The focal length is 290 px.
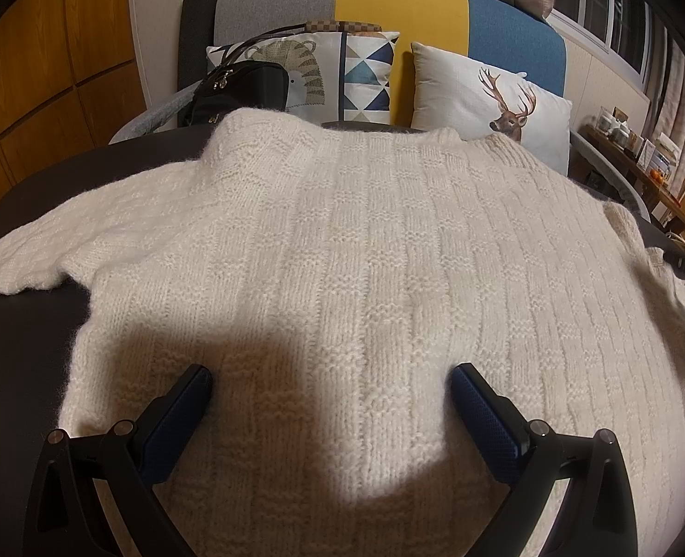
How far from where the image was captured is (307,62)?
0.511 m

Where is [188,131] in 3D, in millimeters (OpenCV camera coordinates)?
(-191, -188, 286)

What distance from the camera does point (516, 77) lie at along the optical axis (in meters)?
0.507

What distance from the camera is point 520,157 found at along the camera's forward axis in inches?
8.62

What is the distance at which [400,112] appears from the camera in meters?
0.648

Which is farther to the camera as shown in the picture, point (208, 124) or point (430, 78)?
point (430, 78)

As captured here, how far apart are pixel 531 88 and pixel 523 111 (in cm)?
10.3

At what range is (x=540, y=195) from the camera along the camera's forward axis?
19.5 cm

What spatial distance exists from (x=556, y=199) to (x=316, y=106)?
55.8cm

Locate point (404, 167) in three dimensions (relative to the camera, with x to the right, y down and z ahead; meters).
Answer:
(0.045, -0.079, 0.189)

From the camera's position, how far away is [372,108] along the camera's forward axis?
0.581 meters

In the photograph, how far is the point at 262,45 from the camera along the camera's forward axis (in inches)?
19.76

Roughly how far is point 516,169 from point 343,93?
1.598 ft

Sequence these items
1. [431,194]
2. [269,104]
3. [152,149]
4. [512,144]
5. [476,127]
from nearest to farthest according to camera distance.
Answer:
1. [431,194]
2. [512,144]
3. [152,149]
4. [269,104]
5. [476,127]

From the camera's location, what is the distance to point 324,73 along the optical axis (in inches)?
20.58

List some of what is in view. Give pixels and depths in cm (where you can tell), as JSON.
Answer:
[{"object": "round black table", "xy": [19, 347]}, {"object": "sofa", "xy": [403, 18]}, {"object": "patterned cushion", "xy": [334, 78], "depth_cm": 52.8}, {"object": "black handbag", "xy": [241, 92], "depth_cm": 48.0}, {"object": "cream knitted sweater", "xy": [357, 264]}]

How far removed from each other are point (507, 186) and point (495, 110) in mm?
523

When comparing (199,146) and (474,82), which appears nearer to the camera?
(199,146)
